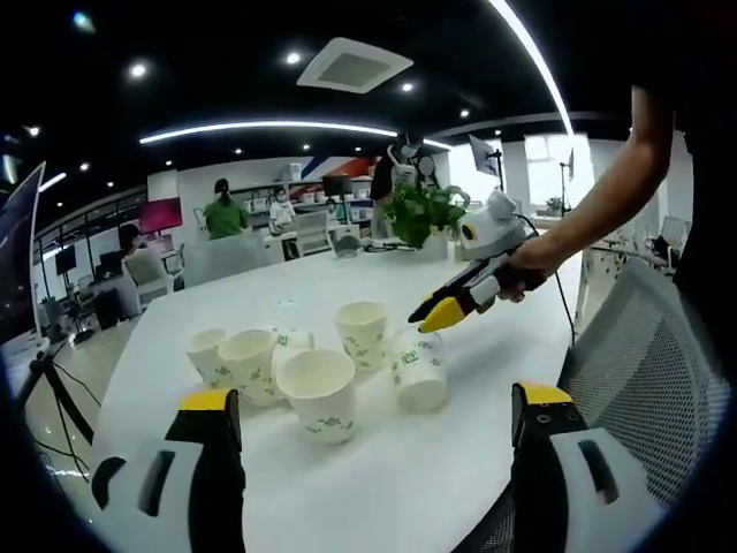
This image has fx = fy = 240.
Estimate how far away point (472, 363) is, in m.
0.31
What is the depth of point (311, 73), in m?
1.80
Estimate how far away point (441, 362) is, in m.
0.26
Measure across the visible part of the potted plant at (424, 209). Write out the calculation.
Actual span: about 24.0 cm
Endpoints: (410, 246), (434, 188)
Span in the image = sqrt((434 - 410)^2 + (246 - 188)^2) = 63 px
